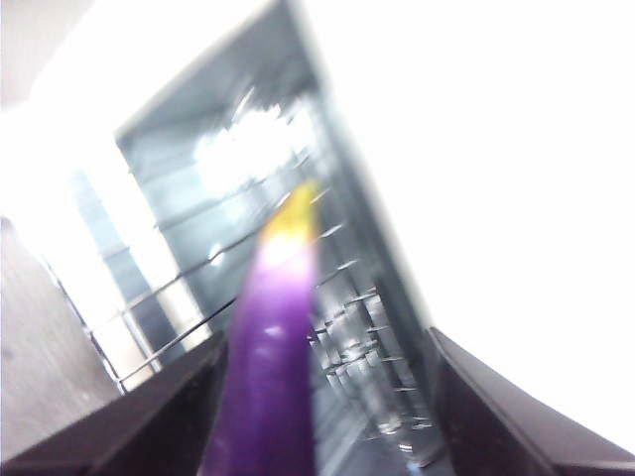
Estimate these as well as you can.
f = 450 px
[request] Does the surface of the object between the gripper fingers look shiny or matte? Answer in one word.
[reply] Shiny
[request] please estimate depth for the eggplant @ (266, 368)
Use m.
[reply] 0.176 m
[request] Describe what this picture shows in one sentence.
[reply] A blurry, shiny purple object with a yellow tip is seen between dark gripper fingers, with a wire rack and bright white surfaces behind it.
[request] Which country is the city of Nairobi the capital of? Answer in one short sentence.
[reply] Nairobi is the capital of Kenya.
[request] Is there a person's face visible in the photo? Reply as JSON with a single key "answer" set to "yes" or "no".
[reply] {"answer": "no"}
